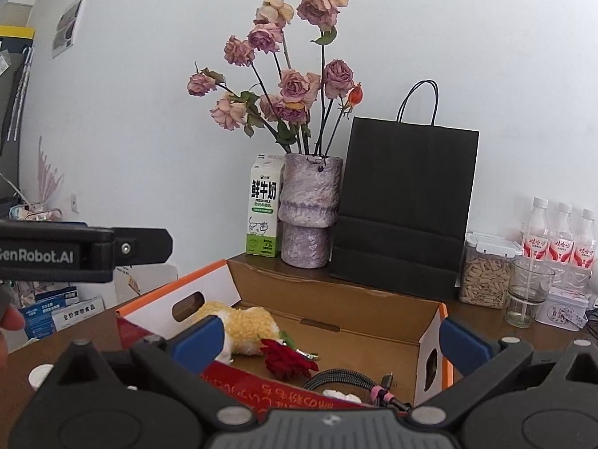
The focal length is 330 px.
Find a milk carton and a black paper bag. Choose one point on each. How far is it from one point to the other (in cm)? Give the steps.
Milk carton: at (264, 210), depth ~ 73.5 cm
Black paper bag: at (408, 213), depth ~ 61.2 cm
Difference across the image ~ 29.8 cm
Depth difference = 73.5 - 61.2 = 12.3 cm
Straight-line distance = sqrt(difference across the image**2 + depth difference**2) = sqrt(29.8**2 + 12.3**2) = 32.2 cm
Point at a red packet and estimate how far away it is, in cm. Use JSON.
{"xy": [270, 393], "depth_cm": 23.8}
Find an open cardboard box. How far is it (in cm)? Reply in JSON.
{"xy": [355, 315], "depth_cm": 45.3}
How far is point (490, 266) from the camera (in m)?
0.570
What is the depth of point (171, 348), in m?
0.091
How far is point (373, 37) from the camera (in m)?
0.661
